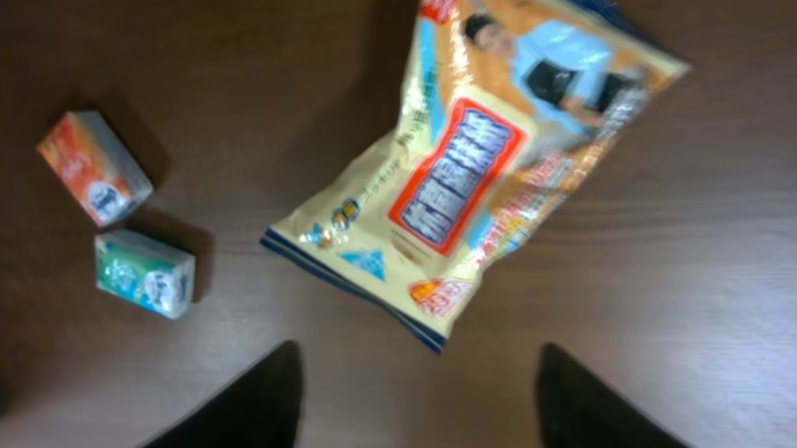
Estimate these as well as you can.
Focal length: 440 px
<question>Which side of the frame should the arm head for if it wants to touch the green packet at column 144, row 271: left or right?</question>
<answer>Left</answer>
<question>If the camera pans left, does the green packet at column 144, row 271 leave the frame later or earlier than whatever is at the centre right now?</question>
<answer>Later</answer>
<question>Cropping away the half of the image without the small orange carton at column 81, row 150, which half would be kept, left or right?</question>
<answer>Left</answer>
